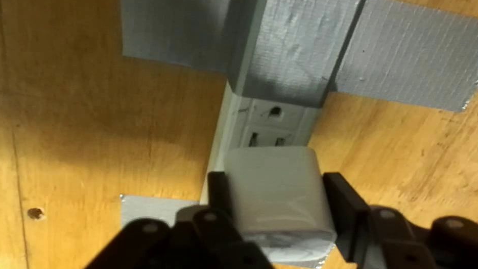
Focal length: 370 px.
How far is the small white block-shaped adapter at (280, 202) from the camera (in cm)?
16.4
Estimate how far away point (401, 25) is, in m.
0.181
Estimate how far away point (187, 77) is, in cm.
18.9
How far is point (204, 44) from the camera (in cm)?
18.0
